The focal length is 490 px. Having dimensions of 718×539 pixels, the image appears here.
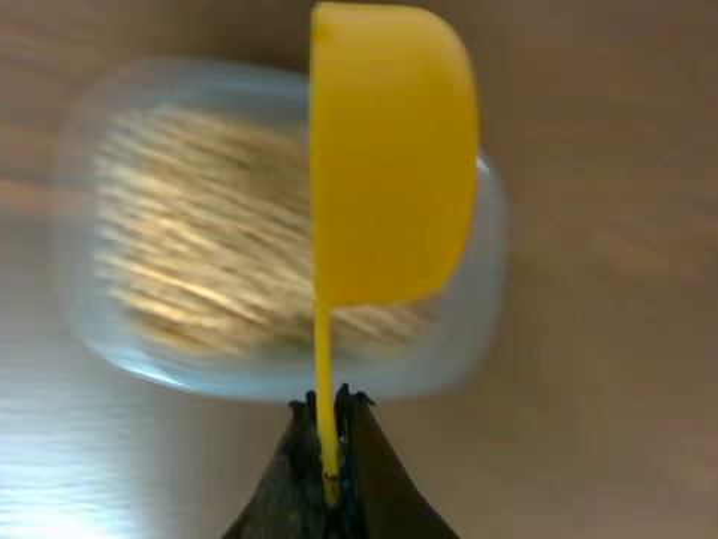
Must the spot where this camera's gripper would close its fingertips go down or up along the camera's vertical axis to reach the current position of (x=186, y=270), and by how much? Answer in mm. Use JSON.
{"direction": "up", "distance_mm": 34}

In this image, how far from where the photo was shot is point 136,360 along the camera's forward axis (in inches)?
6.46

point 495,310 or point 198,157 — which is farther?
point 495,310

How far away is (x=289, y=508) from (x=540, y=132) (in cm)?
31.4

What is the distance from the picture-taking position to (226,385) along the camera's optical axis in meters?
0.180

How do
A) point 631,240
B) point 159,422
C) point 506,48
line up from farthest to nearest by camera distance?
point 631,240, point 506,48, point 159,422

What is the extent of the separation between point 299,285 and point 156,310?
6.2cm

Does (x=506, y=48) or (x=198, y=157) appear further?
(x=506, y=48)

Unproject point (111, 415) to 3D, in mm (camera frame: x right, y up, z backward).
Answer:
(-121, -71, -227)

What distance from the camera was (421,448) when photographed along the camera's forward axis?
0.302m

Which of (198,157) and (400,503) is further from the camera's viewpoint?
(198,157)

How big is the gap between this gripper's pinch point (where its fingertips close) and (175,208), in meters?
0.121

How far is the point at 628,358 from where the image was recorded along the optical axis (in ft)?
1.216

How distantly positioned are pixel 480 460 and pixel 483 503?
0.030 meters

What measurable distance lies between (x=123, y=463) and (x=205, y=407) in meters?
0.047

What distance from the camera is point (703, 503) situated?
41.8cm

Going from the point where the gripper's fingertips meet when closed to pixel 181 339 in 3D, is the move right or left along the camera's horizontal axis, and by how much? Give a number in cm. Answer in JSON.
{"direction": "left", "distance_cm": 6.0}

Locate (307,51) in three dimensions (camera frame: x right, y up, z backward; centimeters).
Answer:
(-2.8, 11.6, -25.7)

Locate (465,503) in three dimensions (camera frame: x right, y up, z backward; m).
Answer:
(0.068, -0.151, -0.319)

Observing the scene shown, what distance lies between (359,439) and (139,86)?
212mm

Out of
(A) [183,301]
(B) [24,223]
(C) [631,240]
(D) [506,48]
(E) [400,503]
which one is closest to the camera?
(E) [400,503]

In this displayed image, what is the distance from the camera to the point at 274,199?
20.3 cm

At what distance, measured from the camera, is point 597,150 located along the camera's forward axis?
0.343 meters

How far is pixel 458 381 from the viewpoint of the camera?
0.309 m

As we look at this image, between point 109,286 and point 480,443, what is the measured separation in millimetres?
251

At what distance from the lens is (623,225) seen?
1.174 ft

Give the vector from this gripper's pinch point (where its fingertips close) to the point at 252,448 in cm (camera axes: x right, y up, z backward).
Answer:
(-4.9, -6.2, -16.2)
